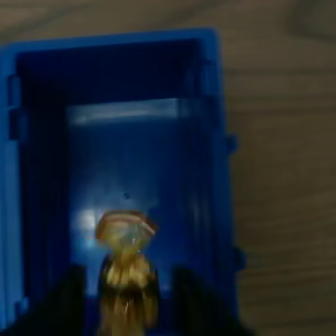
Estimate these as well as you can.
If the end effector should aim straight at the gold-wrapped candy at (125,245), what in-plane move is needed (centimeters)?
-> Left 0.2 cm and up 1.5 cm
